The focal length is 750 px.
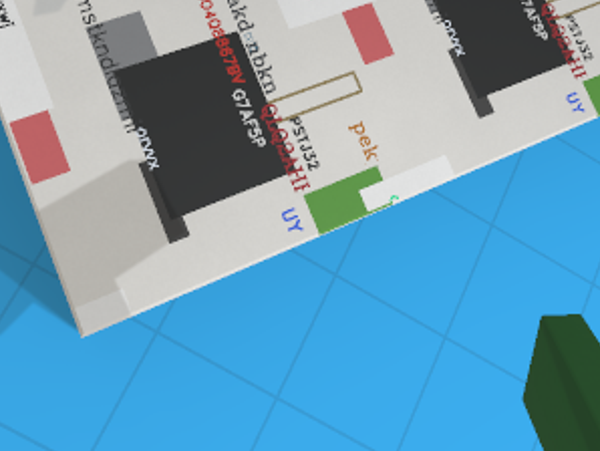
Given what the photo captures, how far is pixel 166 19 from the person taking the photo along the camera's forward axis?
0.171 m

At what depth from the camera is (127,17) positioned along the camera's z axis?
16.9cm

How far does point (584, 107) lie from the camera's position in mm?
198

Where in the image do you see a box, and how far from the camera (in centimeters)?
(274, 19), 17.8 centimeters

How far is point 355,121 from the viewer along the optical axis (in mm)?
181

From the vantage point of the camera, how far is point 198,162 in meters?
0.170
